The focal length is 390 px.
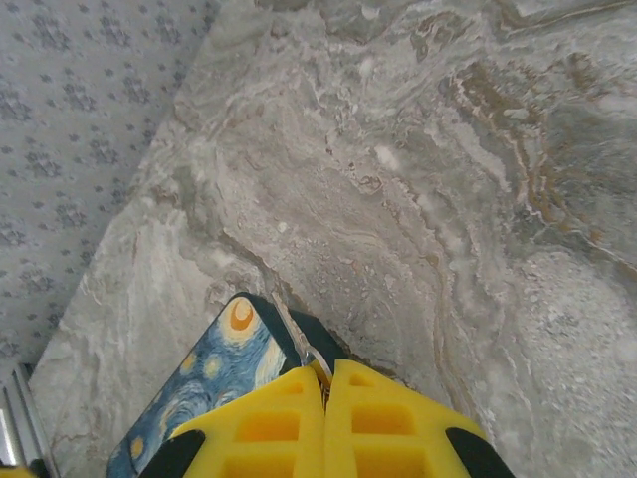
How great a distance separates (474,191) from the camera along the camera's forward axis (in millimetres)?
261

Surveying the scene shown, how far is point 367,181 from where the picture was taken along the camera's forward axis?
0.32 meters

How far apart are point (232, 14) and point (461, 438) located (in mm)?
663

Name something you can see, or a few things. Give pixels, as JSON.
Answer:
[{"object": "thin metal key", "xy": [299, 339]}]

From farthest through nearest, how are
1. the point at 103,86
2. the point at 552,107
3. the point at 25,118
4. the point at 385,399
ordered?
the point at 103,86 > the point at 25,118 > the point at 552,107 > the point at 385,399

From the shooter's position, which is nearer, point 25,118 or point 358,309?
point 358,309

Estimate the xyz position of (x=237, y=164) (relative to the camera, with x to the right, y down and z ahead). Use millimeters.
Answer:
(-93, -84, 439)

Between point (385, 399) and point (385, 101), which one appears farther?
point (385, 101)

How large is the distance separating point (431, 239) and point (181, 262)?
0.960 feet

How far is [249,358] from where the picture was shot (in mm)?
229

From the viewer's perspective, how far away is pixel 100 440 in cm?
41.9

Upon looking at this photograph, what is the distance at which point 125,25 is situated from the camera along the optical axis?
604 millimetres

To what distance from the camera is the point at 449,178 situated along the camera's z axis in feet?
0.90

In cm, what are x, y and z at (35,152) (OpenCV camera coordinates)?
(-41.9, -12.8, 56.7)

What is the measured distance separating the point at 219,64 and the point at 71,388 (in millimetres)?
481

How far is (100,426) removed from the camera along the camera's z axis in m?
0.43

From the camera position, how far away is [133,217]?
1.813 feet

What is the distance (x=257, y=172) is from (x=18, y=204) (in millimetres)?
411
